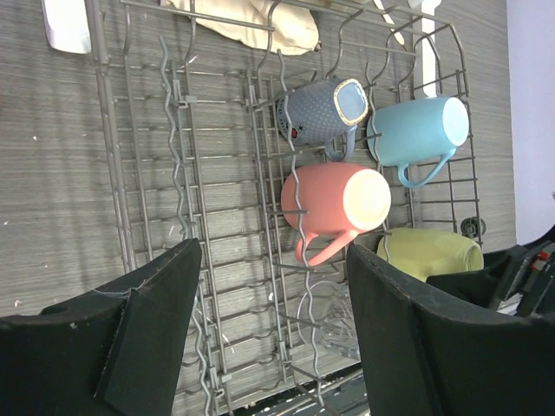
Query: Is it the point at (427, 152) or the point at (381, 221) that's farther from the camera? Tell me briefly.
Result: Looks like the point at (427, 152).
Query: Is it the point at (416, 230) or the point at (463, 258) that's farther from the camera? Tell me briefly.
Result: Looks like the point at (416, 230).
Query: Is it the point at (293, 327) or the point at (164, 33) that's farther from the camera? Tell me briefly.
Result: Looks like the point at (293, 327).
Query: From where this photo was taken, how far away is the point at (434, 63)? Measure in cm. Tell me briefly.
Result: I'd estimate 52.7 centimeters.
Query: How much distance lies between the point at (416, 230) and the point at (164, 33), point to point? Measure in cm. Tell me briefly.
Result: I get 38.5 centimeters.
